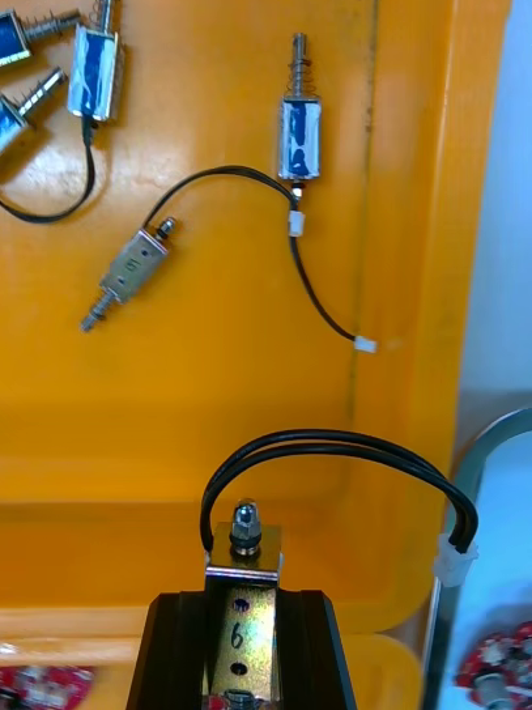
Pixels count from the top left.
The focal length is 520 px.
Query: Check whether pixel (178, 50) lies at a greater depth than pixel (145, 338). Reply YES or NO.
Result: NO
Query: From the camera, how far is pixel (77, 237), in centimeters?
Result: About 21.5 cm
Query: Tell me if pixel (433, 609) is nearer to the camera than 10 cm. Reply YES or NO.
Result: NO
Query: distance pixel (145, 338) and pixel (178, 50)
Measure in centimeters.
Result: About 11.6 cm
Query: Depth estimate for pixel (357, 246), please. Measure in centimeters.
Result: About 22.4 cm
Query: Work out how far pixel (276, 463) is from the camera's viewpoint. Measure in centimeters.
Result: About 25.2 cm
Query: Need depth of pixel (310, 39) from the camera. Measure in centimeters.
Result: About 19.9 cm
